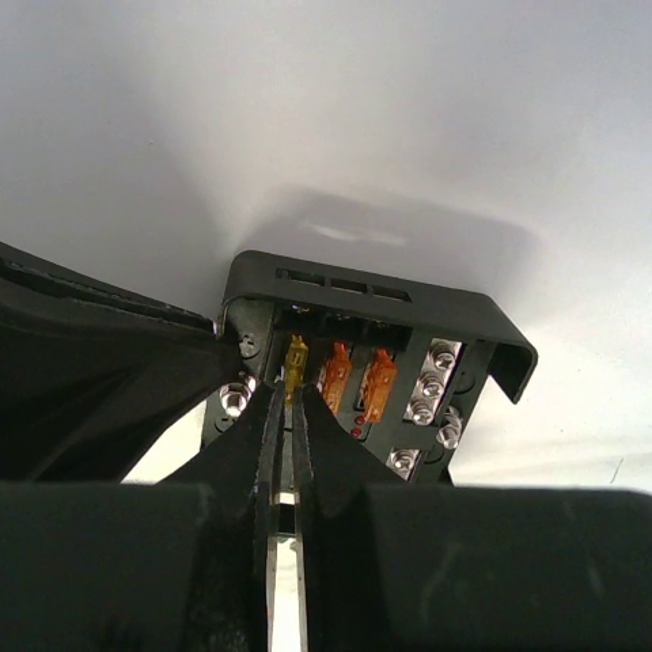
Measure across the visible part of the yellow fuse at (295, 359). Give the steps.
Real size ≈ 1.8 cm
Edge pixels: (286, 401), (301, 336)
Apparent size = √((301 - 286)² + (401 - 336)²) = 67 px
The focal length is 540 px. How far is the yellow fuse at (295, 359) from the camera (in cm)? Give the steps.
Distance = focal length × real size / apparent size = 540 × 1.8 / 67 = 14.5 cm
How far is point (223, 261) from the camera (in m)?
0.163
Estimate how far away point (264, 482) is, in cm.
7.9
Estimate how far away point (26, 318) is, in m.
0.094
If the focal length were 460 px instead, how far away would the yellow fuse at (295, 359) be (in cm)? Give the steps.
Distance = focal length × real size / apparent size = 460 × 1.8 / 67 = 12.4 cm
